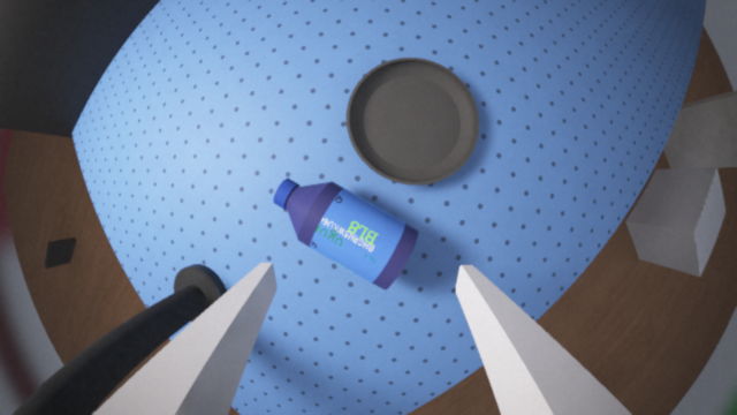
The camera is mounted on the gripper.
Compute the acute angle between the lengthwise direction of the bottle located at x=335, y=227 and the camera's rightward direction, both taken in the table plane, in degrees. 30 deg.
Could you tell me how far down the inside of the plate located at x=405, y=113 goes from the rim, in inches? 0.6 in.
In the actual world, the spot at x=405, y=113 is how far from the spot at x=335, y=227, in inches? 6.0 in.
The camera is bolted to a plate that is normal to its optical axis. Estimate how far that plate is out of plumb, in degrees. 86 deg.
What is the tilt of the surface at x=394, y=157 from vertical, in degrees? 90 deg.
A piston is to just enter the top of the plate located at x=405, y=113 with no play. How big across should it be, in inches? 5.5 in.
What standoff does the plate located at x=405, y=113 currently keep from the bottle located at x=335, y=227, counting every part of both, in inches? 1.2 in.
